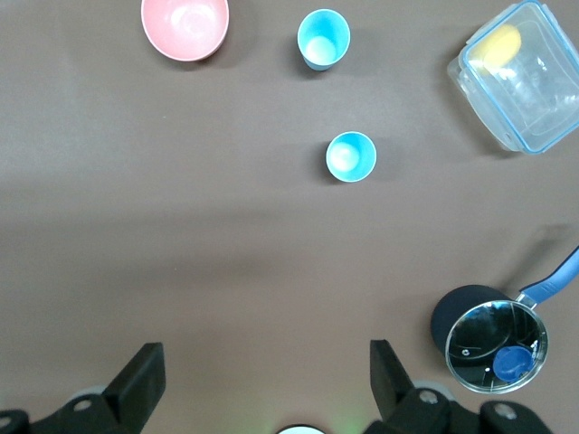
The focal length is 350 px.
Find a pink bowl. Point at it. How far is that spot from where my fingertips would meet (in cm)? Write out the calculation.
Where the fingertips would meet: at (268, 345), depth ≈ 16.4 cm
Pink bowl: at (185, 29), depth ≈ 57.7 cm
Forward = object depth - fingertip depth = 57.7 - 16.4 = 41.3 cm
Right of the fingertips ≈ -16.5 cm
Down from the fingertips ≈ -37.4 cm
Distance = √(forward² + right² + down²) = √(41.3² + (-16.5)² + (-37.4)²) = 58.1 cm
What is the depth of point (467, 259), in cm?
64.2
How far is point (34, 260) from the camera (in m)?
0.661
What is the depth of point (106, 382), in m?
0.706
